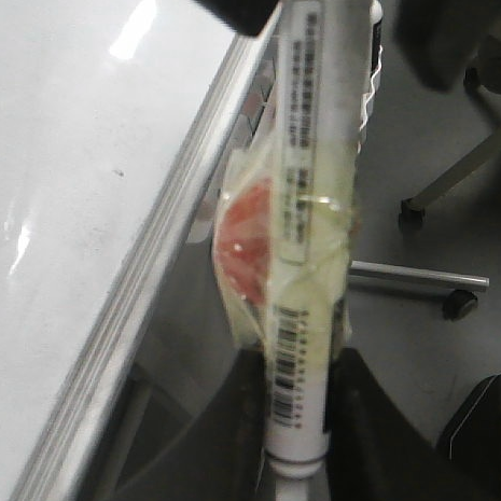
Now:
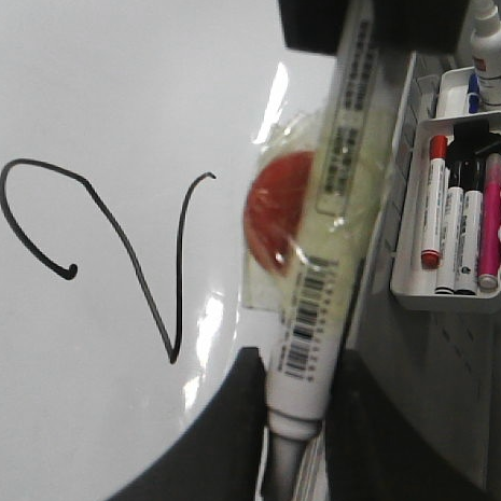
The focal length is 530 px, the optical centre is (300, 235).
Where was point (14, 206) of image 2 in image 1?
out of view
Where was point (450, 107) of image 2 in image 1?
hidden
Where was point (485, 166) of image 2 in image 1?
hidden
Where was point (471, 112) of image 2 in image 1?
hidden
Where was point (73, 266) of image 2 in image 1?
out of view
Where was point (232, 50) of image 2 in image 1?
out of view
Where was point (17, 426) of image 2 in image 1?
out of view
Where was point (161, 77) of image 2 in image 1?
out of view
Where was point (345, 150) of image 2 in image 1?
moved
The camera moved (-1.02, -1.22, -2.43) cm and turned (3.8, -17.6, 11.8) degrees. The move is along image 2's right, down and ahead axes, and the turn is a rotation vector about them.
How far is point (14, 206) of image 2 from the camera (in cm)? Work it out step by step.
In image 1: out of view, so can't triangulate
Depth by eye ≈ 24.2 cm
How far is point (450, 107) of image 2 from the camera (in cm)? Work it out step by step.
In image 1: hidden, so can't triangulate
Depth by eye ≈ 59.0 cm
